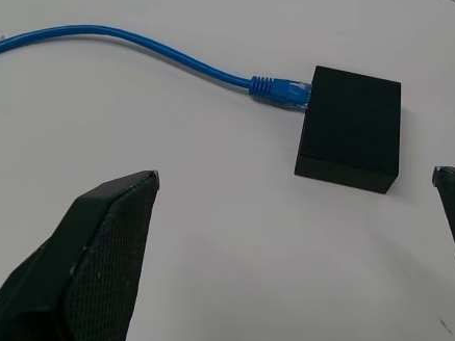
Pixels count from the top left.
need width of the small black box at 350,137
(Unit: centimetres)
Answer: 3.9 centimetres
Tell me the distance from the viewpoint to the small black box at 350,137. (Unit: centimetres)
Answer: 16.9 centimetres
